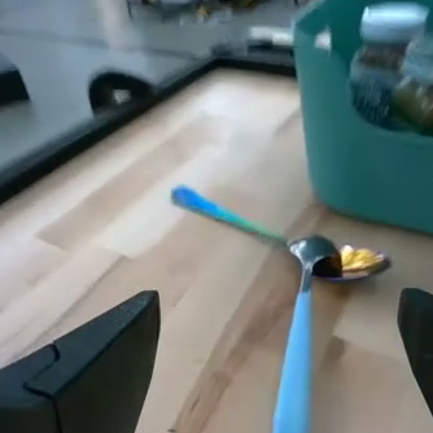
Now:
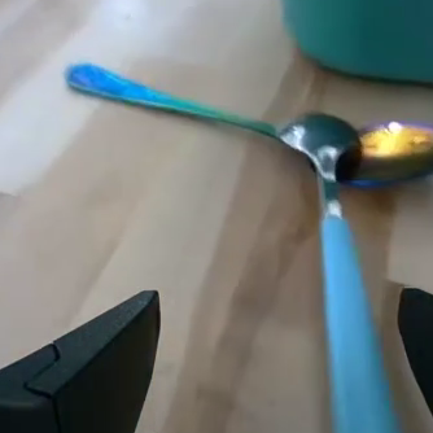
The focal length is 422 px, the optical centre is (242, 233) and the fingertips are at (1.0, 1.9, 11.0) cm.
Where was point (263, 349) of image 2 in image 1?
[253, 359]
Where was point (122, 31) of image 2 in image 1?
[210, 167]
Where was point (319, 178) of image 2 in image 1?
[303, 270]
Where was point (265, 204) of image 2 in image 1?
[272, 285]
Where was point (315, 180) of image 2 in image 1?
[301, 273]
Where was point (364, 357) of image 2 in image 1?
[301, 365]
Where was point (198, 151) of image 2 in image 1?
[240, 249]
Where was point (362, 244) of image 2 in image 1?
[318, 310]
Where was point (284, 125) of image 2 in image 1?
[294, 239]
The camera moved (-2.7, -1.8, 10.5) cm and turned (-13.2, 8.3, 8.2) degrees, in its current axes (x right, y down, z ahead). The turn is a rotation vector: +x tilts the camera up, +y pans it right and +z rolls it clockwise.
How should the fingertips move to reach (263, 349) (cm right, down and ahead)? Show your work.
Same point in image 1: (253, 359)
Lens distortion: small
Without the rotation = (253, 359) rotated by (13.2, -8.3, -8.2) degrees = (203, 260)
Shift in y = 260 - 349 = -89 px
Pixels from centre = 260 - 233 = 27 px
Depth = (focal length × move down - pixels from centre × move ahead) / shift = (422 × (-1.8) - 27 × 10.5) / (-89) = (-759.6 - 283.5) / (-89) = -1043.1 / (-89) = 11.7 cm
Right of the camera = (x - centre x) × depth / focal length = (263 - 242) × 11.7 / 422 = 0.6 cm
Down from the camera = (y - centre y) × depth / focal length = (349 - 233) × 11.7 / 422 = 3.2 cm
From the fingertips = (right, down, depth) - fingertips = (0.6, 3.2, 11.7) - (1.0, 1.9, 11.0) = (-0.4, 1.3, 0.7) cm
Between the fingers? maybe
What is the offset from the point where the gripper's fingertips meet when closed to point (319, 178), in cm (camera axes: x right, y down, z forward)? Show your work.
Same point in image 1: (303, 270)
Lens distortion: small
Without the rotation = (303, 270) rotated by (13.2, -8.3, -8.2) degrees = (239, 168)
Shift in x = 239 - 319 = -80 px
Pixels from centre = 239 - 242 = -3 px
Depth = (focal length × move right - pixels from centre × move ahead) / shift = (422 × (-2.7) - (-3) × 10.5) / (-80) = (-1139.4 - (-31.5)) / (-80) = -1107.9 / (-80) = 13.8 cm
Right of the camera = (x - centre x) × depth / focal length = (319 - 242) × 13.8 / 422 = 2.5 cm
Down from the camera = (y - centre y) × depth / focal length = (178 - 233) × 13.8 / 422 = -1.8 cm
From the fingertips = (right, down, depth) - fingertips = (2.5, -1.8, 13.8) - (1.0, 1.9, 11.0) = (1.5, -3.7, 2.8) cm
Between the fingers? no
